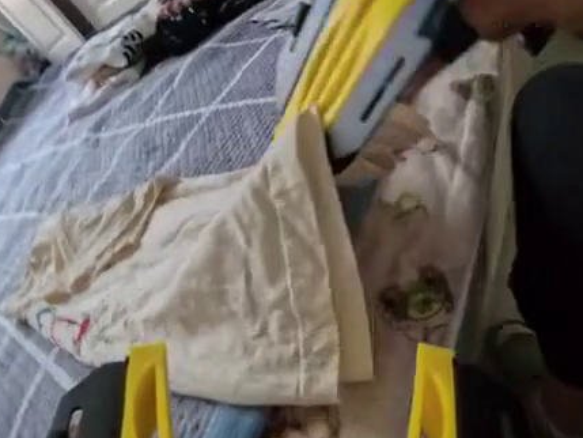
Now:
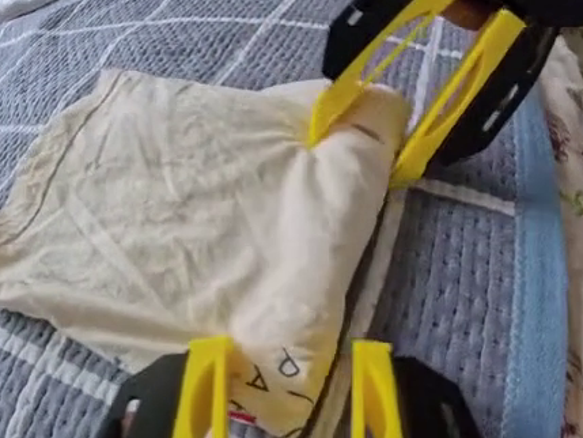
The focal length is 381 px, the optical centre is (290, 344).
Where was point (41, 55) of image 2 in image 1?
[87, 156]
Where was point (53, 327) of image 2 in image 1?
[55, 344]
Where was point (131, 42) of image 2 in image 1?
[133, 144]
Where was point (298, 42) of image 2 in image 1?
[219, 124]
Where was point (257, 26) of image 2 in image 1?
[202, 115]
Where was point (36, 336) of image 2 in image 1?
[47, 350]
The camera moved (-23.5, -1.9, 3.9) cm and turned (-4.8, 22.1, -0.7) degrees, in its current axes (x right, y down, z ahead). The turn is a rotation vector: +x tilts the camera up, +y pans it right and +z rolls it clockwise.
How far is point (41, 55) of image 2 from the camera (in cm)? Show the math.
Same point in image 1: (87, 156)
Lens distortion: too large to triangulate
Depth by eye ~ 34.0 cm
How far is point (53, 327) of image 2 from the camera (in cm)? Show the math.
Same point in image 1: (55, 344)
Lens distortion: too large to triangulate
Depth by eye ~ 21.1 cm
